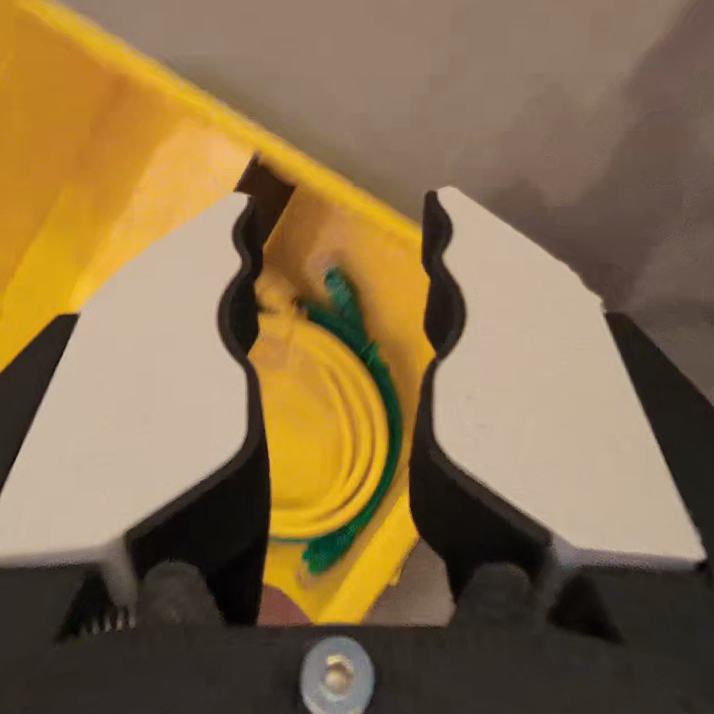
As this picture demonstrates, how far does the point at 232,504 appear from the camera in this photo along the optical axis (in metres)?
0.074

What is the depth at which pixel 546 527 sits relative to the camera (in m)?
0.068

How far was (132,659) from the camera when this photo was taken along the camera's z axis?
55 mm

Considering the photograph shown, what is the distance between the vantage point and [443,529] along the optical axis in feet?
0.253

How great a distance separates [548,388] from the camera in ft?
0.270

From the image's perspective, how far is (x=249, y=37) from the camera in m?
0.328

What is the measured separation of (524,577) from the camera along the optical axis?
0.212 ft

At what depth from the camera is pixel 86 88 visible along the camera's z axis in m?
0.326
